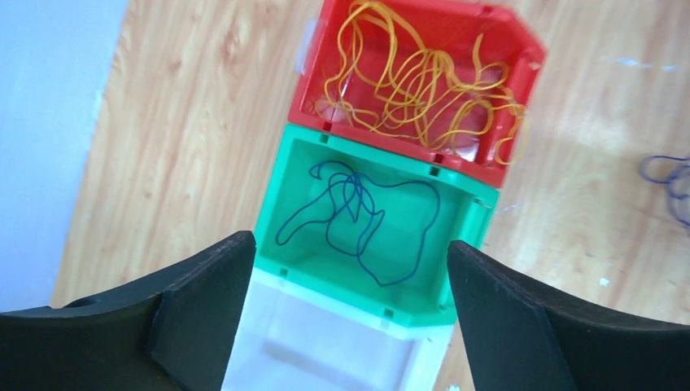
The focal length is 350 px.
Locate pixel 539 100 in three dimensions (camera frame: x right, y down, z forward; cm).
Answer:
(17.0, -8.9, 31.5)

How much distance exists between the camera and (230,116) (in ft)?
1.25

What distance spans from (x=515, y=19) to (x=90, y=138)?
46.6cm

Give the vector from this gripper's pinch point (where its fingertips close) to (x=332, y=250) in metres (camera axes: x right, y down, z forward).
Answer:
(-0.018, 0.033, 0.203)

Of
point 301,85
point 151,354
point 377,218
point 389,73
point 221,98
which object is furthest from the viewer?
point 221,98

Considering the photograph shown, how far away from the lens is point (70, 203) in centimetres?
41.9

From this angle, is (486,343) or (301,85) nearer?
(486,343)

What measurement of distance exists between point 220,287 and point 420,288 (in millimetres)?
249

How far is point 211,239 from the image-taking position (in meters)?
0.39

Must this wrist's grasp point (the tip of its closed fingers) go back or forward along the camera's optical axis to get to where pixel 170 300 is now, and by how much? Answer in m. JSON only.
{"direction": "back", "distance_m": 0.066}

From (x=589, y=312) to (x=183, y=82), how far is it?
427 millimetres

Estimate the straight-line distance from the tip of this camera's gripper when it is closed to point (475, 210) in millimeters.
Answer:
170

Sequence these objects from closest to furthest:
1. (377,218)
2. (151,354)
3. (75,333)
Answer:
(75,333)
(151,354)
(377,218)

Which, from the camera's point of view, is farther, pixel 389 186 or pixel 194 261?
pixel 389 186

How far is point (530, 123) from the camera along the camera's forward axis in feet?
1.04

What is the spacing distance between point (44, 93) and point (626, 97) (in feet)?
1.83

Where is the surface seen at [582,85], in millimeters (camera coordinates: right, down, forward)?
(204, -100, 308)

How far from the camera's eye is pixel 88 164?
1.377 feet

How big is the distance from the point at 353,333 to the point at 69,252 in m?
0.36

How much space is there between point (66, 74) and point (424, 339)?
45.1cm

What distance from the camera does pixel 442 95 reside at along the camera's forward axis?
0.33m

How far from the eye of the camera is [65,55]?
14.38 inches

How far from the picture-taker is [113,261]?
41.3 centimetres

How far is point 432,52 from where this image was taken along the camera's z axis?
0.975 feet

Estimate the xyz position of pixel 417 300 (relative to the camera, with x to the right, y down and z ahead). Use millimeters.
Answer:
(57, 86, 301)

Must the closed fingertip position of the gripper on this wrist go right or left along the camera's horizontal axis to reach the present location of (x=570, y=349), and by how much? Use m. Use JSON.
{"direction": "right", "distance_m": 0.042}

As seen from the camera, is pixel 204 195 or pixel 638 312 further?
pixel 204 195
